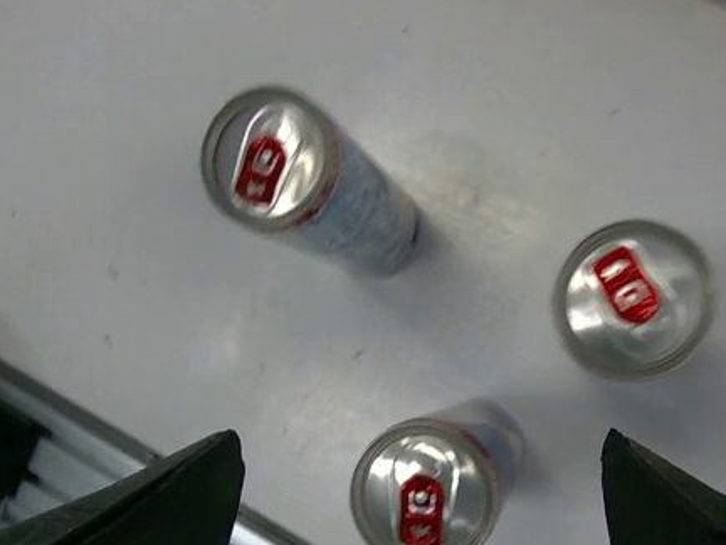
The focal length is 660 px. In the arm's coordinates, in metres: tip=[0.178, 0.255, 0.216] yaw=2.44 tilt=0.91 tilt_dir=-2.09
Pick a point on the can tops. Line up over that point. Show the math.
Can tops: at (631, 296)
Going straight down, the gripper lands at: (526, 410)
Gap right in the picture ≈ 0.049 m
Gap up in the picture ≈ 0.043 m
Picture right, in the arm's axes = (cos(yaw), sin(yaw)) = (cos(2.44), sin(2.44)) = (-0.764, 0.645)
Picture up, in the arm's axes = (-sin(yaw), cos(yaw)) = (-0.645, -0.764)
Move = gap right × picture right + gap up × picture up = 0.049 × (-0.764, 0.645) + 0.043 × (-0.645, -0.764) = (-0.065, -0.001) m
New position = tip + move = (0.178, 0.255) + (-0.065, -0.001) = (0.113, 0.254) m
Length of the move = √((-0.065)² + (-0.001)²) = 0.065 m
Lined up before the move (within 0.02 m)? 0.065 ≥ 0.02, so no
